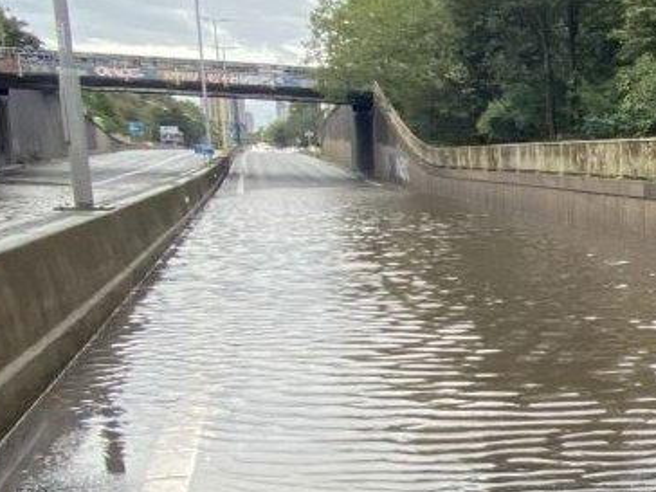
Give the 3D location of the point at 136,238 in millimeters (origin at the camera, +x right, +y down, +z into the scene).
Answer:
(-2836, -79, 15741)

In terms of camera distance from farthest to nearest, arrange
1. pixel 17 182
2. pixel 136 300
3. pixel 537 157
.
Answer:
pixel 17 182, pixel 537 157, pixel 136 300

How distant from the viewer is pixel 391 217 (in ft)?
96.7

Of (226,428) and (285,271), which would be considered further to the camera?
(285,271)

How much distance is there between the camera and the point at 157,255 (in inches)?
714

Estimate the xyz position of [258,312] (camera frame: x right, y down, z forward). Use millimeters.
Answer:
(-749, 776, 11464)

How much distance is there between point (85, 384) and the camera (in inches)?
317

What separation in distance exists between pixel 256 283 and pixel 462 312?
3.89 metres

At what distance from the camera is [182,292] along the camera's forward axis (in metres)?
13.6

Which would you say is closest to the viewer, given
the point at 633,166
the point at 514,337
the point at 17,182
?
the point at 514,337

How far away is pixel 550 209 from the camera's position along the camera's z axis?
94.2ft

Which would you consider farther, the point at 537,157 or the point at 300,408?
the point at 537,157

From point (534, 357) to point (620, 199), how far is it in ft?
49.8

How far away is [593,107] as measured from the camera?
1370 inches

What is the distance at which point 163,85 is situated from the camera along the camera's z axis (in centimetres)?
8390

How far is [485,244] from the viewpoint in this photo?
2075 cm

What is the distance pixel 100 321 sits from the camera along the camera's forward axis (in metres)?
10.8

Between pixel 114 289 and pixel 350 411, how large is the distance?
619cm

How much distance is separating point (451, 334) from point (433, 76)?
1547 inches

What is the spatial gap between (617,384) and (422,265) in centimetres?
917

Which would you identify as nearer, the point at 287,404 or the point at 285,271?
the point at 287,404

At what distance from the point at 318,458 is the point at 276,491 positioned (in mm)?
607

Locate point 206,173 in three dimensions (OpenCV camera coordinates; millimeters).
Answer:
(-4877, -2961, 42946)
